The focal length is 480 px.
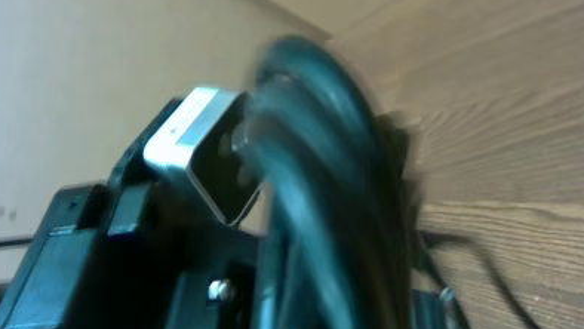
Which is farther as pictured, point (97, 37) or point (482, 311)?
point (97, 37)

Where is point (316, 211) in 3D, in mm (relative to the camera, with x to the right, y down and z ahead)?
(4, 7, 69)

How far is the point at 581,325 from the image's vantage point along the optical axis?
0.345 metres

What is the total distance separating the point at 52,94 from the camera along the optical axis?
90.3 centimetres

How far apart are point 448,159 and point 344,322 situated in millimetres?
521

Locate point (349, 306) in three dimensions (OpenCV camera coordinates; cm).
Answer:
(0.8, 2.0, 6.8)

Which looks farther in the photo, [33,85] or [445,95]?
[33,85]

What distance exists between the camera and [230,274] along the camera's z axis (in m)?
0.141

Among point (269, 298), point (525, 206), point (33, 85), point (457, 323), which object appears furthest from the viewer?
point (33, 85)

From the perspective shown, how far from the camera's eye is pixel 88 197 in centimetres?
13.7

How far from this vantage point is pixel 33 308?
0.379 feet

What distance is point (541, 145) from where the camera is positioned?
438mm

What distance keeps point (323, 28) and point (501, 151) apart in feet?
2.117

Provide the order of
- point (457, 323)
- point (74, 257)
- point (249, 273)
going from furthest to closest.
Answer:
point (457, 323), point (249, 273), point (74, 257)

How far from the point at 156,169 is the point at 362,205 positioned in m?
0.123

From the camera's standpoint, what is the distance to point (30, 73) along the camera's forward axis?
0.895 meters

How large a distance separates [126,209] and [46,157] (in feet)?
2.764

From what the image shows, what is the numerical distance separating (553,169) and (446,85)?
226 millimetres

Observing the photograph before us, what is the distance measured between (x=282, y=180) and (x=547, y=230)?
402mm

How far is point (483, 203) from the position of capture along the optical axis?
0.479 m

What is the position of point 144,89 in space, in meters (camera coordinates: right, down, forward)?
(-0.280, -0.144, 0.961)

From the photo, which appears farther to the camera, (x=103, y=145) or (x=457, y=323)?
(x=103, y=145)

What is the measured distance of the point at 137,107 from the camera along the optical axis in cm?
95.4
